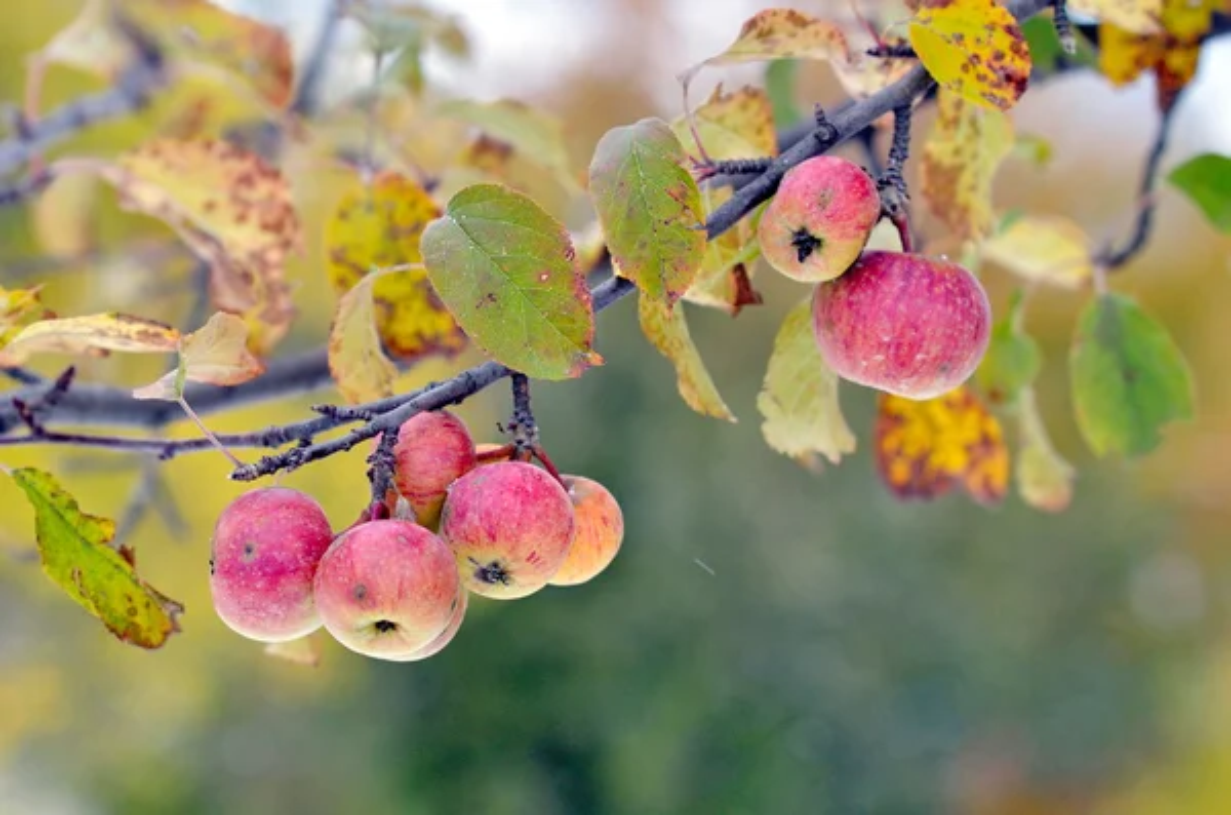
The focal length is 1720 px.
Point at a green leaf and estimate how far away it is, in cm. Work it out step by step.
Position in the image: (511, 282)
Edge pixels: (452, 198), (579, 374)
Size in pixels = √((579 - 452)² + (374 - 198)²) = 217 px
Real size ≈ 5.4 cm
Distance = focal length · real size / size in pixels = 1720 · 5.4 / 217 = 42.8 cm
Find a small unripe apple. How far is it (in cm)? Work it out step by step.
Position in the image: (903, 323)
Edge pixels: (813, 317), (989, 331)
Size in pixels = √((989 - 813)² + (331 - 317)²) = 177 px
Real size ≈ 4.7 cm
Distance = focal length · real size / size in pixels = 1720 · 4.7 / 177 = 45.7 cm
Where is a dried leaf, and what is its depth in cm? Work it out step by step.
Position in the image: (388, 245)
Edge pixels: (358, 179), (425, 354)
Size in pixels = √((425 - 358)² + (354 - 179)²) = 187 px
Real size ≈ 6.9 cm
Distance = focal length · real size / size in pixels = 1720 · 6.9 / 187 = 63.5 cm
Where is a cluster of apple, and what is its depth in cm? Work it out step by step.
Position in the image: (415, 551)
Edge pixels: (214, 588), (616, 506)
Size in pixels = √((616 - 214)² + (588 - 506)²) = 410 px
Real size ≈ 10.2 cm
Distance = focal length · real size / size in pixels = 1720 · 10.2 / 410 = 42.8 cm
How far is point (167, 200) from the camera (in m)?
0.655
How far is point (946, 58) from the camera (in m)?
0.444
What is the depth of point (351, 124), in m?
0.792
